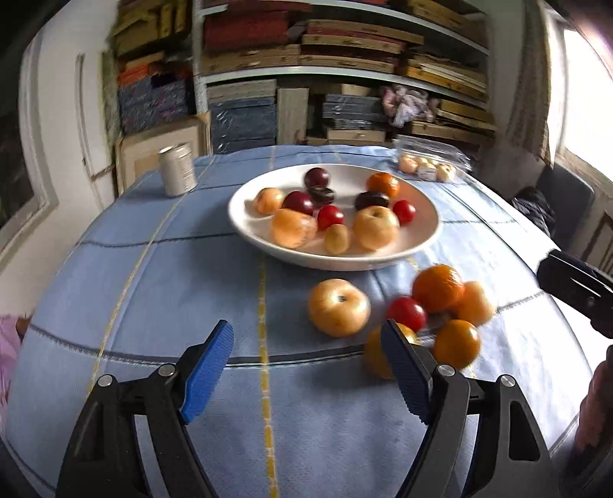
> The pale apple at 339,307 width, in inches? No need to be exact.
2
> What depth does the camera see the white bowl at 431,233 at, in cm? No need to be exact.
23
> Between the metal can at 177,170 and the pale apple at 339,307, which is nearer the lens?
pale apple
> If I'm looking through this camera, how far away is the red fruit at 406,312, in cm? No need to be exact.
16
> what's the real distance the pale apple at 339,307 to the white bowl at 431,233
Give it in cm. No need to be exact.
14
